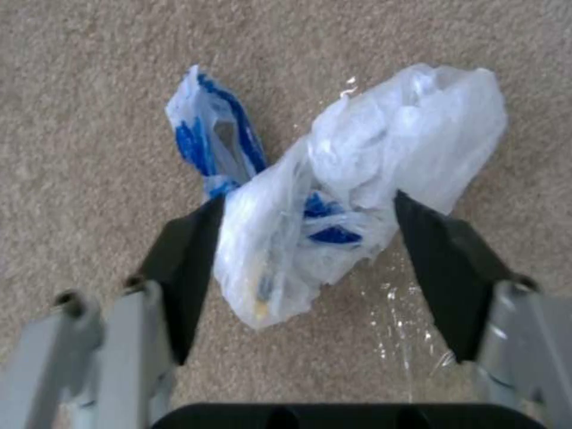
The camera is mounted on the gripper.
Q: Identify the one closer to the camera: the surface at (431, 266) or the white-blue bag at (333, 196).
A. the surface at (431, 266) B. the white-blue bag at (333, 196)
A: A.
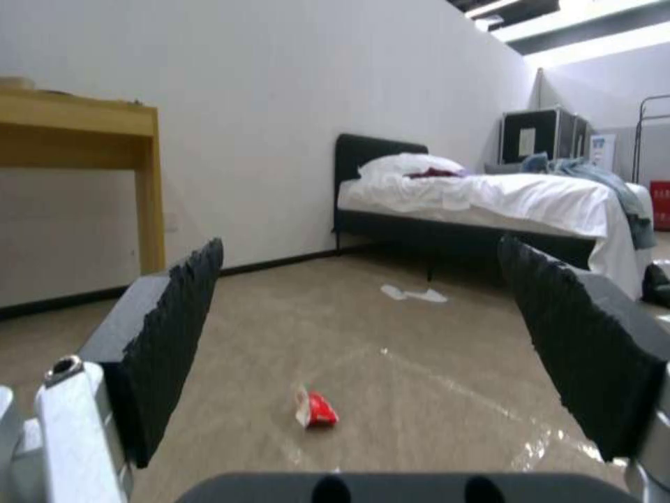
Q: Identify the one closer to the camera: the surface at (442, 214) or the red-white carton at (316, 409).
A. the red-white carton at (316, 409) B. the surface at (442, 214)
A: A.
